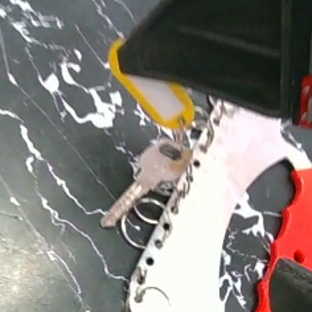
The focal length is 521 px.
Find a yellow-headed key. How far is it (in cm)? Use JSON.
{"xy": [148, 97], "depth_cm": 23.2}
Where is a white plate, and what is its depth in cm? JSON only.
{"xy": [214, 231], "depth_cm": 26.2}
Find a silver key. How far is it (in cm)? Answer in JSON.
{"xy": [152, 179], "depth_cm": 25.9}
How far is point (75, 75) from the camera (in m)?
0.265
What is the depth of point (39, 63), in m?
0.260
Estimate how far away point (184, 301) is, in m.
0.243
